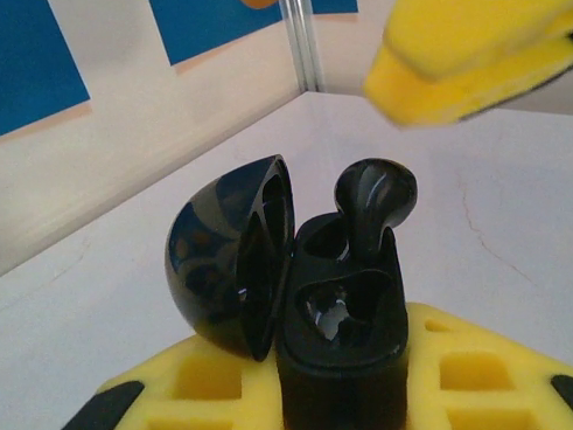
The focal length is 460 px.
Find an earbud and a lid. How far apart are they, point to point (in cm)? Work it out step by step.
Earbud: pixel (377, 189), depth ≈ 8.5 cm
Lid: pixel (229, 244), depth ≈ 6.3 cm
Difference in the image plane ≈ 2.3 cm
Depth difference = 8.5 − 6.3 = 2.2 cm
Distance = √(difference in the image plane² + depth difference²) = √(2.3² + 2.2²) = 3.2 cm
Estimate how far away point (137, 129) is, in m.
0.625
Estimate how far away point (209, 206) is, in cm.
7.3
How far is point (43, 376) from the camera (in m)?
0.355
